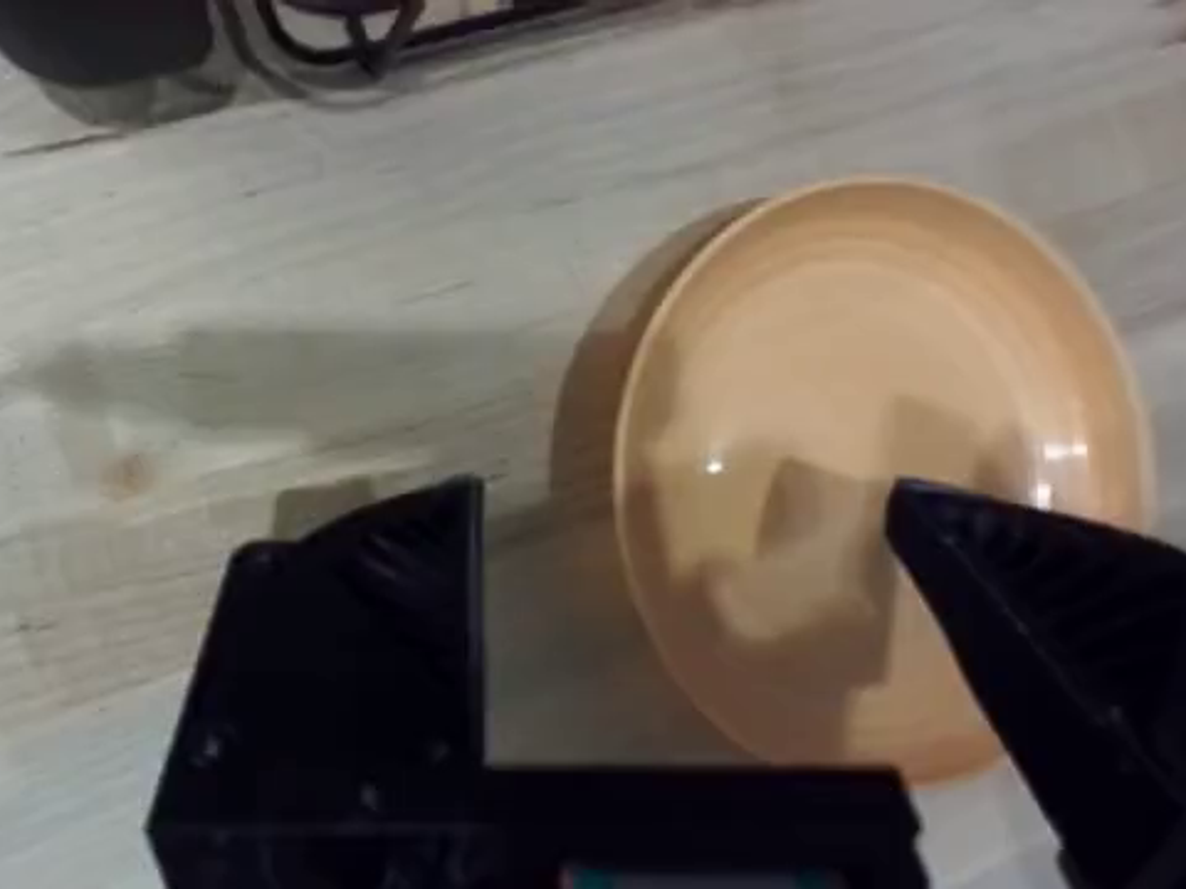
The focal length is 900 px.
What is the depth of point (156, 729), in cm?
22.7
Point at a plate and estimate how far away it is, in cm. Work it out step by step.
Position in the image: (866, 470)
Endpoints: (692, 700), (1007, 216)
Size in pixels = sqrt((1007 - 692)^2 + (700 - 216)^2) = 577 px
Physical size: about 17.2 cm
Depth = focal length * physical size / size in pixels = 900 * 17.2 / 577 = 26.8 cm
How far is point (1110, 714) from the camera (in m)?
0.132
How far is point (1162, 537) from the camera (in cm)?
30.8
